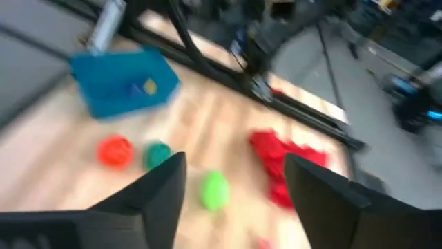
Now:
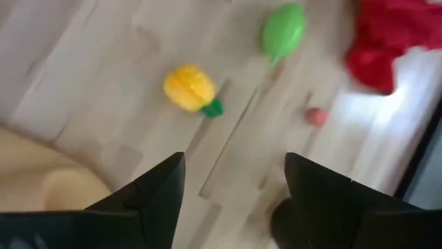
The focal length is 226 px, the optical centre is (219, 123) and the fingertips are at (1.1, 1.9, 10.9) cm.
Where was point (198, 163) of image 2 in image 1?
out of view
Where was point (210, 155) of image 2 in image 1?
out of view
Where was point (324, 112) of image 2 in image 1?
[266, 241]
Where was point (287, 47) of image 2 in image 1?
[223, 200]
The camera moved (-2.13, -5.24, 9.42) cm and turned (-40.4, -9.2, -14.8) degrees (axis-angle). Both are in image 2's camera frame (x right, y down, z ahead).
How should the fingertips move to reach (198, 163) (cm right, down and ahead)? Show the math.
Match in image 1: out of view, so can't triangulate
Depth by eye ≈ 30.0 cm
Right of the camera = (x - centre x) × depth / focal length = (198 - 219) × 30.0 / 226 = -2.8 cm
Down from the camera = (y - centre y) × depth / focal length = (163 - 123) × 30.0 / 226 = 5.3 cm
From the fingertips = (right, down, depth) - fingertips = (-2.8, 5.3, 30.0) - (1.1, 1.9, 10.9) = (-3.9, 3.4, 19.1) cm
Between the fingers? no
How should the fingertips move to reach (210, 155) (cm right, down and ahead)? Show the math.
Match in image 1: out of view, so can't triangulate
Depth by eye ≈ 30.2 cm
Right of the camera = (x - centre x) × depth / focal length = (210 - 219) × 30.2 / 226 = -1.2 cm
Down from the camera = (y - centre y) × depth / focal length = (155 - 123) × 30.2 / 226 = 4.3 cm
From the fingertips = (right, down, depth) - fingertips = (-1.2, 4.3, 30.2) - (1.1, 1.9, 10.9) = (-2.3, 2.4, 19.3) cm
Between the fingers? no
